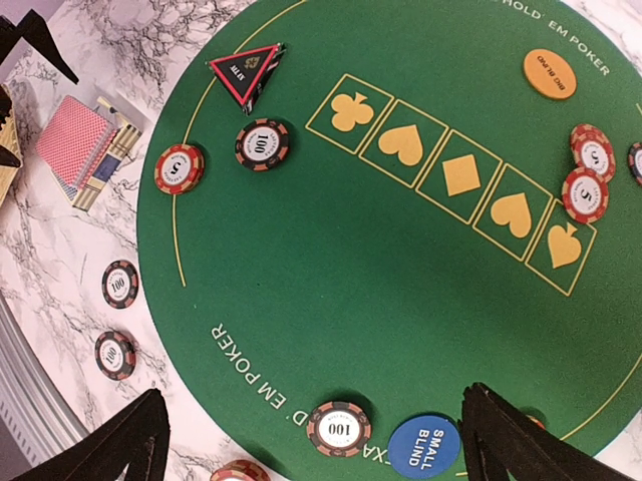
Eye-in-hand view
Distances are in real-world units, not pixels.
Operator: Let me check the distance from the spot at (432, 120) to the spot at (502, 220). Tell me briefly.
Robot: 3.4 inches
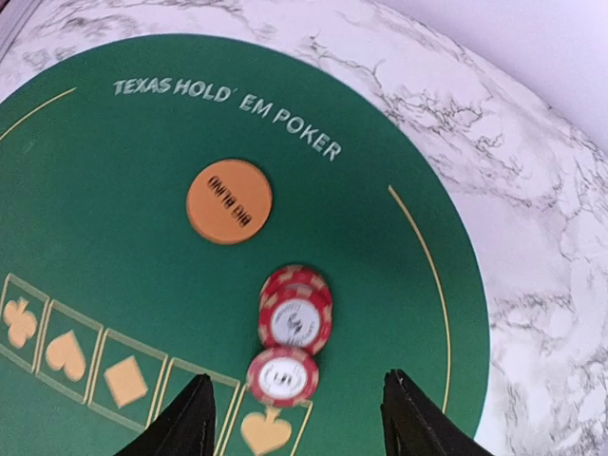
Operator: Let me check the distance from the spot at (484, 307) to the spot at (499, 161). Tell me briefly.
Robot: 4.5 inches
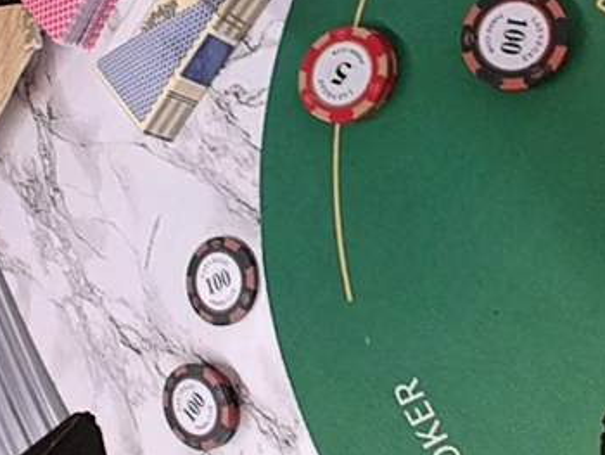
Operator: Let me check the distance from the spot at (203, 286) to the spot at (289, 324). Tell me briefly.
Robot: 1.9 inches
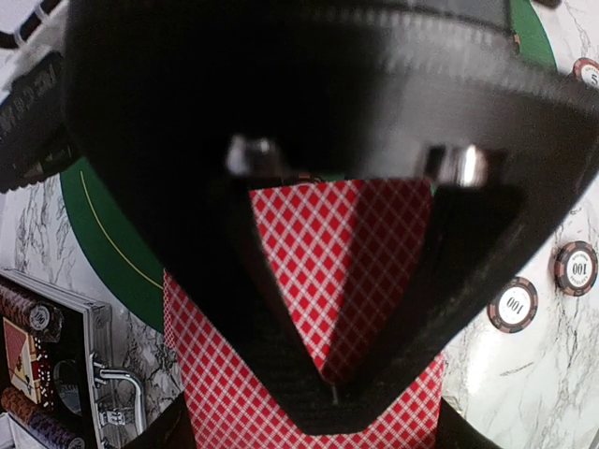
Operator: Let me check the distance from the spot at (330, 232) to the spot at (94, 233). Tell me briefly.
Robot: 10.5 inches
